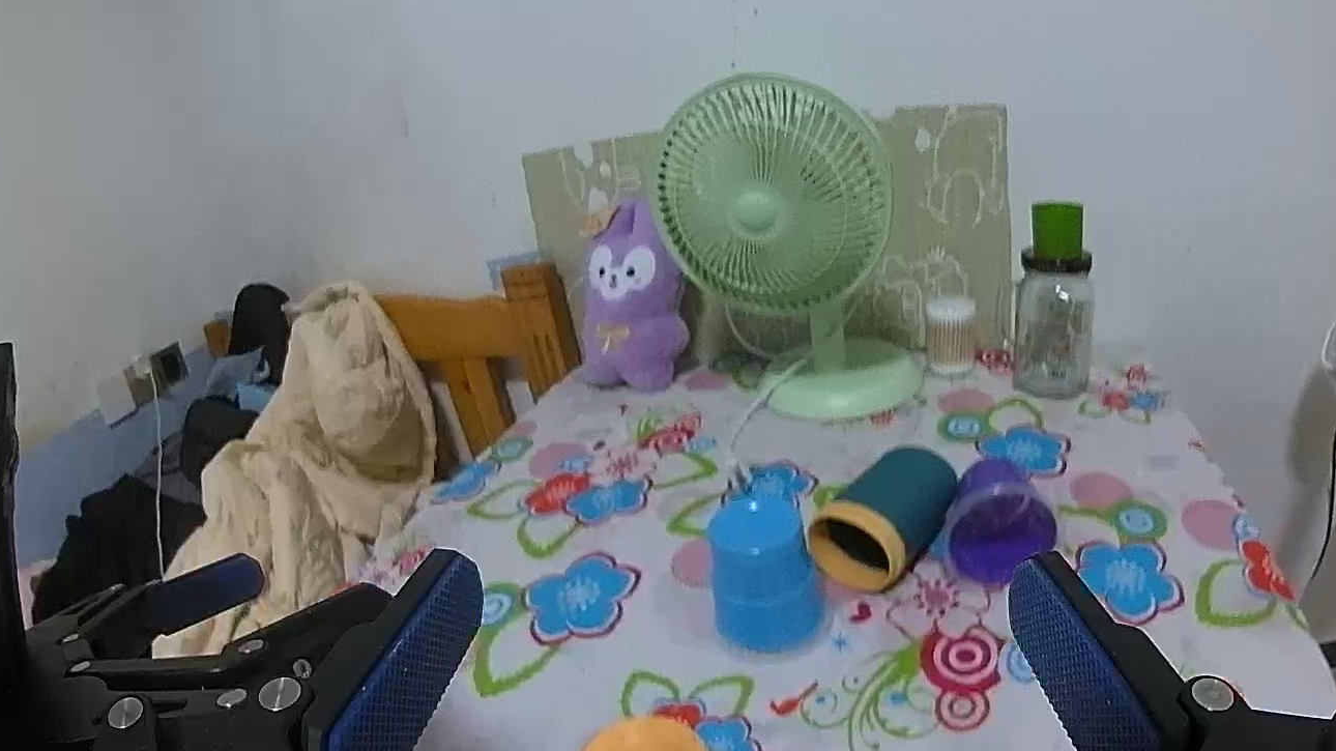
Operator: From this view, does the blue cup near [768, 594] appear wider than 40 mm?
(A) No
(B) Yes
Robot: B
Operator: which way does the small jar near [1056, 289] move in the image to get to the purple cup near [998, 523], up or down?
(A) down
(B) up
Robot: A
Operator: Which way does the small jar have to go in the picture to reach the blue cup near [768, 594]? Up or down?
(A) up
(B) down
Robot: B
Operator: Which way does the blue cup near [768, 594] have to go in the picture to reach the green fan? Up or down?
(A) up
(B) down
Robot: A
Operator: hey, quick one: if someone slid the blue cup near [768, 594] over to the small jar, would it be getting closer to the camera or farther from it?
(A) farther
(B) closer
Robot: A
Operator: does moving the blue cup near [768, 594] to the green fan mean bringing it closer to the camera or farther from the camera?
(A) farther
(B) closer
Robot: A
Operator: Which is it for the purple cup near [998, 523] to reach the small jar: farther from the camera, or closer to it?
(A) farther
(B) closer
Robot: A
